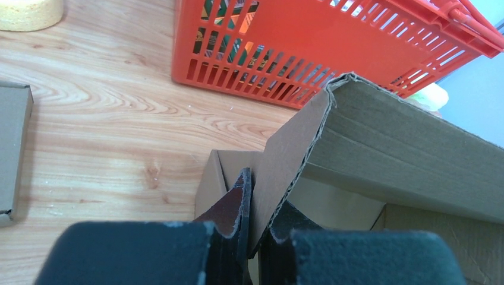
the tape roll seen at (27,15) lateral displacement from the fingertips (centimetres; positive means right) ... -26.2
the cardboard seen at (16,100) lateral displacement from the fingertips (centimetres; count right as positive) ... -22.1
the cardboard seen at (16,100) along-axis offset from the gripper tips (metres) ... 0.099
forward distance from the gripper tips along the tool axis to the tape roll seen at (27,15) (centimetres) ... 21.8
